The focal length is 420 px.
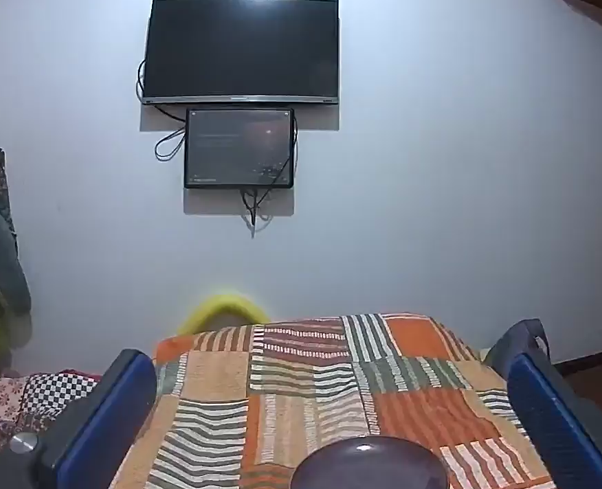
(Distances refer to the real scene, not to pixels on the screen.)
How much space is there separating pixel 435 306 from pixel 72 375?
1394mm

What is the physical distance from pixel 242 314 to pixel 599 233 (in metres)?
1.800

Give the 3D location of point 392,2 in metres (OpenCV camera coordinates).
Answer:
(0.370, -1.015, 1.532)

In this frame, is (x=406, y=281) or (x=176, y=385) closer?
(x=176, y=385)

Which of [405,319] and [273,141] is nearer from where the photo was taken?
[405,319]

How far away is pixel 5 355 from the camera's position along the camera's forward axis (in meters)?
1.496

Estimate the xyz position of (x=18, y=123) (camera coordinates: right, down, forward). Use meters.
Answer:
(-1.180, -0.482, 1.414)

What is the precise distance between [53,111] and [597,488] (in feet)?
6.001

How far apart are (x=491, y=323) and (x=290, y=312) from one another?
3.000 feet

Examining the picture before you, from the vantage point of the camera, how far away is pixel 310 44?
145.3 cm

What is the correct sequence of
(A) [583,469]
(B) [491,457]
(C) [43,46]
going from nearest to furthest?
(A) [583,469], (B) [491,457], (C) [43,46]

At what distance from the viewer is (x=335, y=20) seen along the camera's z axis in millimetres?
1449

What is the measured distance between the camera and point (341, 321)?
97.6 centimetres

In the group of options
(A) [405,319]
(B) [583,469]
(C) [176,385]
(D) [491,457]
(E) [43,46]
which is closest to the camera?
(B) [583,469]

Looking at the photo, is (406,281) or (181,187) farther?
(406,281)

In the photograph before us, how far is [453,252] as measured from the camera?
1691mm

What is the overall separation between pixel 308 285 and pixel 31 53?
153.8 cm

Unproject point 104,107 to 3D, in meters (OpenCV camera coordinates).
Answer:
(-0.775, -0.524, 1.459)

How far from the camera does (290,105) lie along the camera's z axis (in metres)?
1.500

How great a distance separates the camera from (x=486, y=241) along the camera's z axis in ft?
5.596

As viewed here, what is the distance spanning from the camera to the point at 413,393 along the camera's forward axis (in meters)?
0.697

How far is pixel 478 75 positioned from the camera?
63.48 inches

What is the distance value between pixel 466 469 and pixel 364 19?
1.613m
